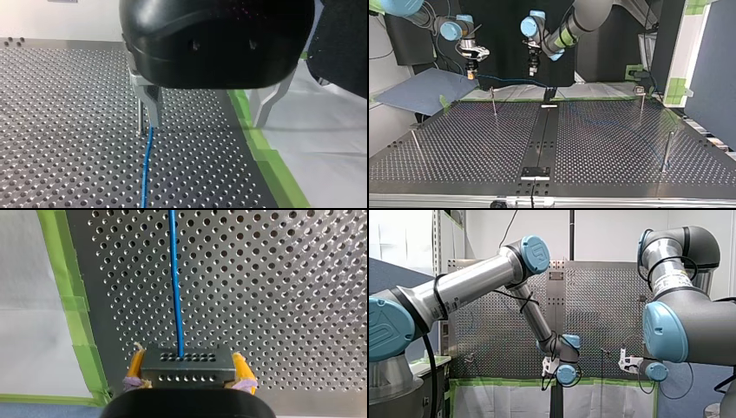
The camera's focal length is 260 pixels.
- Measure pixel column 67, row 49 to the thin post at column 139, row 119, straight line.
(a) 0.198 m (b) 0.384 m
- b
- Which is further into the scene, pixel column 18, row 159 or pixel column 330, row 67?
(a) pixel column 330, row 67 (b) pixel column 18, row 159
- a
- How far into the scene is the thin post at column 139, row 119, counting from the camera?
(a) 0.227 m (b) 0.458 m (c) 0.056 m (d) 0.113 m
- b
